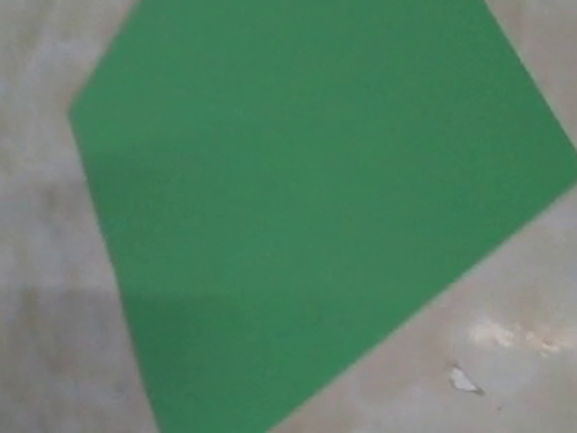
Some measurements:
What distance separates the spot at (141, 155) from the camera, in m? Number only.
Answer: 0.344
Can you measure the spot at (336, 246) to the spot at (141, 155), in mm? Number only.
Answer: 124
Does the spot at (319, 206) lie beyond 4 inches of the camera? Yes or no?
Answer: yes
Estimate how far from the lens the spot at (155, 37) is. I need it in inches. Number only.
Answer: 13.6
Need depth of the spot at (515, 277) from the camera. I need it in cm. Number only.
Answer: 20.0
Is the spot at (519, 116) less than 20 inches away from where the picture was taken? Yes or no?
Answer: yes
